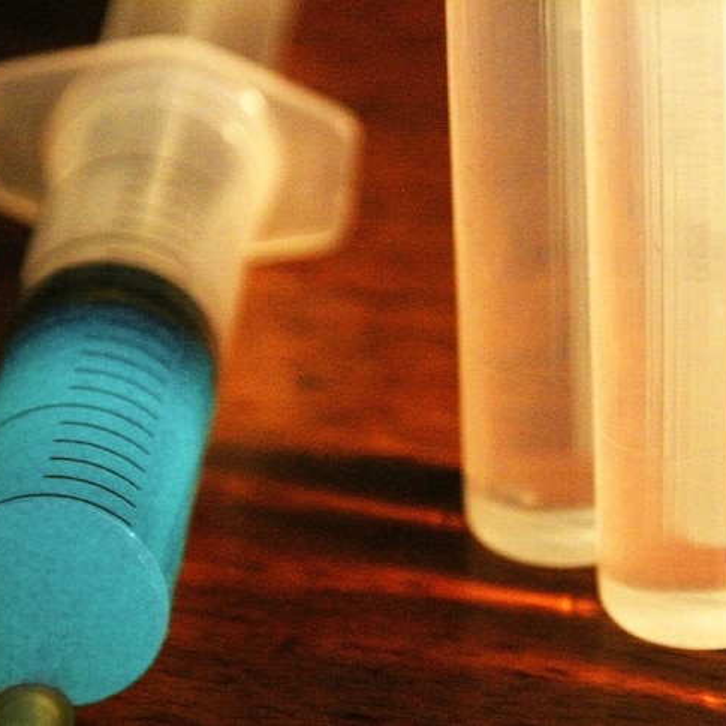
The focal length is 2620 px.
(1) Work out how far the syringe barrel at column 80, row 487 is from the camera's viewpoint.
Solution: ~17.6 cm
